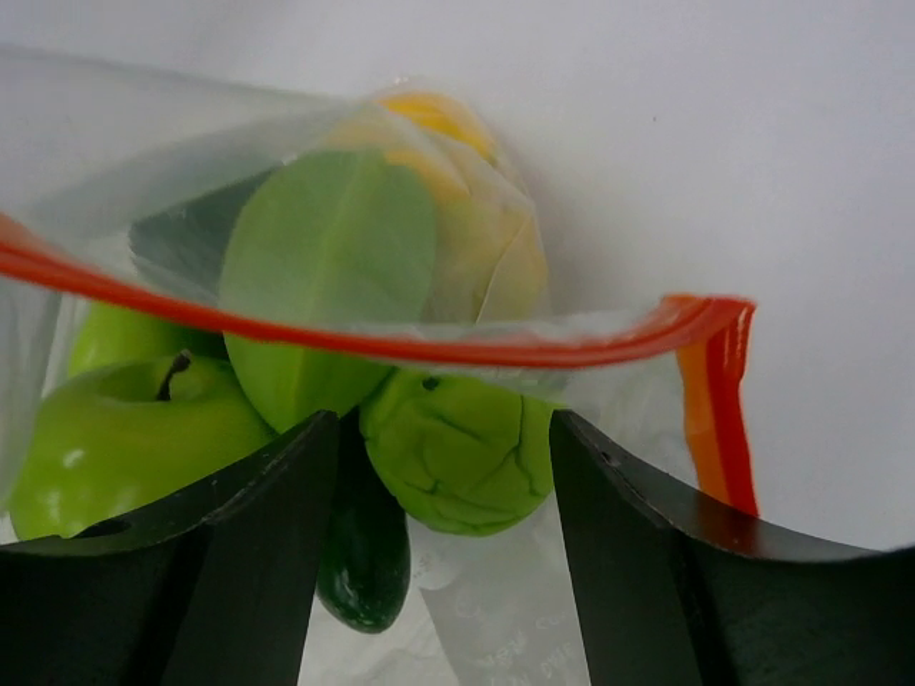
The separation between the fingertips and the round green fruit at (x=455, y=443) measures 18 millimeters.
